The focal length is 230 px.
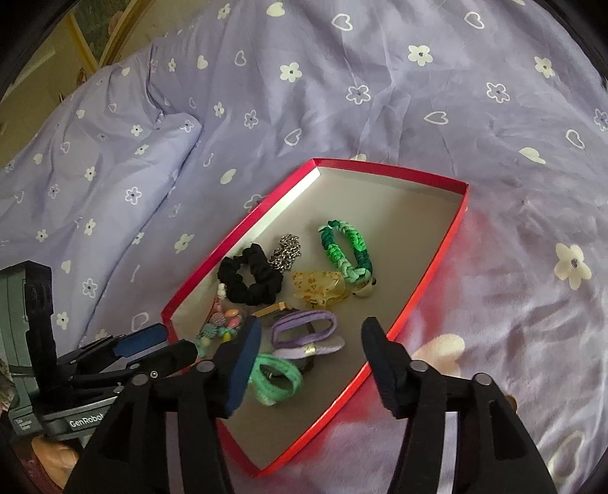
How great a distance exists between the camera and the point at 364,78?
0.983ft

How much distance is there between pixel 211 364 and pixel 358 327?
115 mm

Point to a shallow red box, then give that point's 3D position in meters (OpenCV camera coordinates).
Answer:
(393,253), at (0.071, -0.006, 0.189)

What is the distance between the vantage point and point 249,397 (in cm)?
15.9

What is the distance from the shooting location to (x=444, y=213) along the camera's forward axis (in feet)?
0.612

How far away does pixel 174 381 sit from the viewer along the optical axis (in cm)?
6.9

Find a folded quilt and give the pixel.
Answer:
[94, 171]

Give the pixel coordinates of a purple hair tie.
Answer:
(304, 331)

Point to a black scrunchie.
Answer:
(251,281)

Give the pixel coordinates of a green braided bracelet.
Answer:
(345,251)

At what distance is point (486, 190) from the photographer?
176mm

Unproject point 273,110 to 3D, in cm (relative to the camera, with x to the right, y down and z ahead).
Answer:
(-7.0, -29.6, 39.0)

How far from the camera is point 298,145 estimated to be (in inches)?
14.02

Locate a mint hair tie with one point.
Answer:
(275, 380)

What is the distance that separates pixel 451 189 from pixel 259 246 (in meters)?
0.204

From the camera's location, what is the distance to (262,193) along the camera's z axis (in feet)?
1.076

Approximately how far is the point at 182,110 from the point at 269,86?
0.365 metres

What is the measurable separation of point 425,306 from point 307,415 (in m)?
0.113

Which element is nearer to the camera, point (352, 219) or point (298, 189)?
point (352, 219)

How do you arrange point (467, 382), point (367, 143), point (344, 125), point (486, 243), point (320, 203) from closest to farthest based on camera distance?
1. point (467, 382)
2. point (486, 243)
3. point (320, 203)
4. point (367, 143)
5. point (344, 125)

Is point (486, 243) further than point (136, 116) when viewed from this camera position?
No

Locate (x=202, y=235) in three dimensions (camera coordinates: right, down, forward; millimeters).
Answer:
(-163, -38, 330)

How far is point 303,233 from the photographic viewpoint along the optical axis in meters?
0.254
